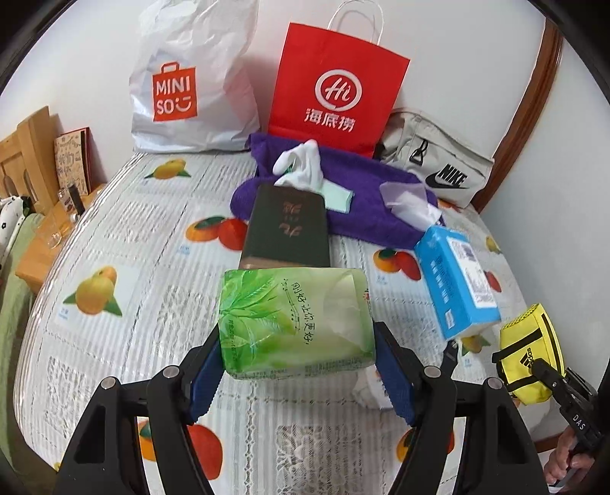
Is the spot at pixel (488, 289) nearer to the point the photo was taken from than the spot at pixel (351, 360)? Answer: no
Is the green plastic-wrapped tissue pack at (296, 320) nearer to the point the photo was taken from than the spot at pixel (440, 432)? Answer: no
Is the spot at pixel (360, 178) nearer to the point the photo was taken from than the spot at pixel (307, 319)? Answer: no
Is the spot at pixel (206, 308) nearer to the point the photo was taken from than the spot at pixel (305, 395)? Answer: no
